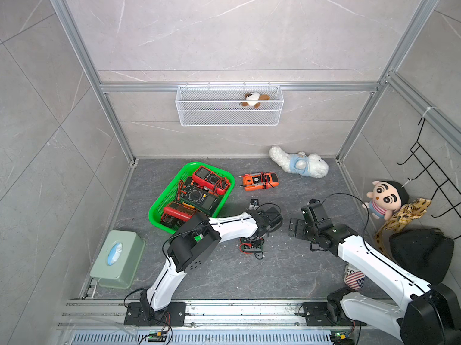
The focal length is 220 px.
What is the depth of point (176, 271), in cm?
54.7
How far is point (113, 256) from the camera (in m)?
0.797
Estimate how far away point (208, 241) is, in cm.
51.8
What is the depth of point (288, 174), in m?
1.149
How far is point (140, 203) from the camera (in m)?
1.046
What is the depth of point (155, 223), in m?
0.872
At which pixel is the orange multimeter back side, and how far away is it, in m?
(254, 181), 1.076 m
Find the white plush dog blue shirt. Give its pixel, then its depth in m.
(293, 163), 1.085 m
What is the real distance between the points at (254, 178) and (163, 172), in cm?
47.9
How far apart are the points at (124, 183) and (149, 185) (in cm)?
17.1
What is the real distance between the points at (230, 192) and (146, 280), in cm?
47.4
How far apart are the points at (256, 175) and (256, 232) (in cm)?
44.6
